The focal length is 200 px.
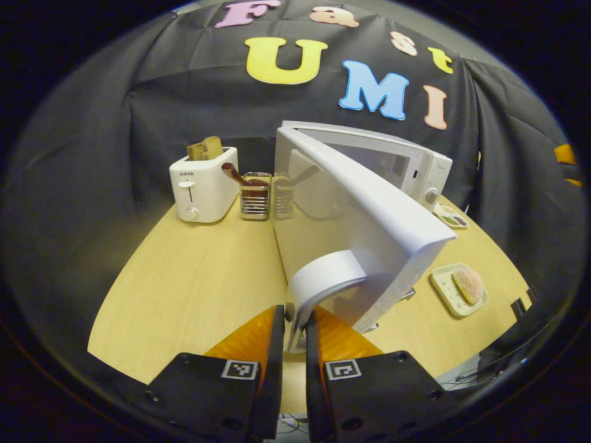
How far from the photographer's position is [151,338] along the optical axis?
0.185m

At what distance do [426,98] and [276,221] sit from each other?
1.109m

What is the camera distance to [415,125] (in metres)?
0.785

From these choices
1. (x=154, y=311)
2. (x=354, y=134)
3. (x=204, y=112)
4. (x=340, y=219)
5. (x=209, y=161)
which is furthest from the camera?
(x=204, y=112)

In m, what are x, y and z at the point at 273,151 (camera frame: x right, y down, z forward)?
(-0.097, -0.345, 0.800)

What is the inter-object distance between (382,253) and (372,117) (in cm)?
97.7

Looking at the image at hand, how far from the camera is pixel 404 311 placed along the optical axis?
0.292 meters

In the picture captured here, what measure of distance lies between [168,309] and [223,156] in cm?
43.3

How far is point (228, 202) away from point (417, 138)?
3.316 feet

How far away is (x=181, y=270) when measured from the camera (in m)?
0.330

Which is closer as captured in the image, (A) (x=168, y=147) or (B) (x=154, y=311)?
(B) (x=154, y=311)

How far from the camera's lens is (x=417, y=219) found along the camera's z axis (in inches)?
3.08

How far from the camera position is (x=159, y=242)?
392 millimetres

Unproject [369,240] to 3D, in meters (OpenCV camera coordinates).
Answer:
(0.037, 0.011, 0.092)

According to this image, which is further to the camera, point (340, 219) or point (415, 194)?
point (415, 194)

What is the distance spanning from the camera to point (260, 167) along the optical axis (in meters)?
0.825

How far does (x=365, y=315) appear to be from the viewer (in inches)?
3.96
